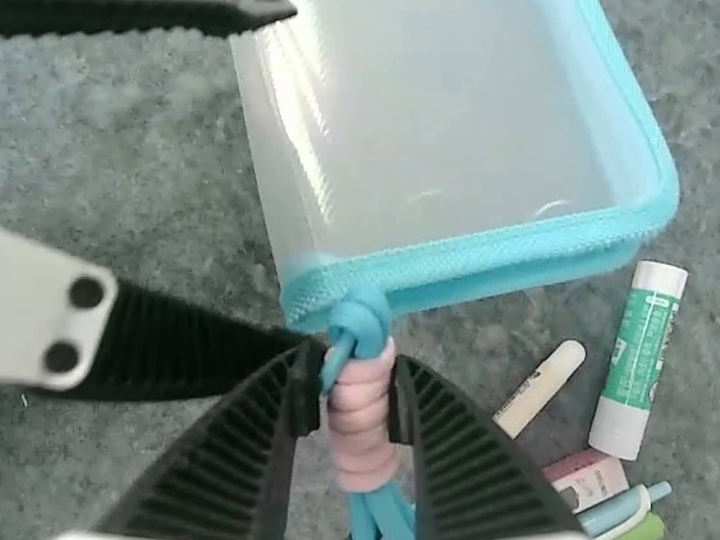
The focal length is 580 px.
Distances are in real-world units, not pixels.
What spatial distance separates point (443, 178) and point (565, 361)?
0.09m

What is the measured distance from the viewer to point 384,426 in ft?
0.41

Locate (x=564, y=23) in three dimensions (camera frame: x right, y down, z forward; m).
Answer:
(0.082, -0.099, 0.229)

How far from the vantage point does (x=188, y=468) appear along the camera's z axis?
0.09 metres

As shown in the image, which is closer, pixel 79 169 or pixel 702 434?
pixel 79 169

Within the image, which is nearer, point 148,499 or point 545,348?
point 148,499

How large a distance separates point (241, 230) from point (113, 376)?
13.9 cm

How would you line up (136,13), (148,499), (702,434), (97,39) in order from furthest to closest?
(702,434)
(97,39)
(136,13)
(148,499)

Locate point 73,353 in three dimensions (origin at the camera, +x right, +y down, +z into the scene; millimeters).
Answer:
(-43, 12, 89)

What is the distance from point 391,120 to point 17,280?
17.5cm

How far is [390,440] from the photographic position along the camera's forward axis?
12.4 cm

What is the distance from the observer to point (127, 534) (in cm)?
7.9

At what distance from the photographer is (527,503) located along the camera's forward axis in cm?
8.4

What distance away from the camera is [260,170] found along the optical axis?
0.23m

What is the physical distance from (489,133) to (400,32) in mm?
54

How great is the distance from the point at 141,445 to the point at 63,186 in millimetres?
104

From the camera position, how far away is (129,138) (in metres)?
0.23

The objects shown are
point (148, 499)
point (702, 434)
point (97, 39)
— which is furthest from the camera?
point (702, 434)

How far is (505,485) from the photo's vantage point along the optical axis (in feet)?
0.29

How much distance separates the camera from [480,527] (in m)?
0.08

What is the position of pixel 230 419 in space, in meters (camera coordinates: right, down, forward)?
(-0.023, 0.026, 0.103)

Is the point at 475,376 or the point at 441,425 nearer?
the point at 441,425

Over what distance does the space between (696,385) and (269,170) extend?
0.20 m
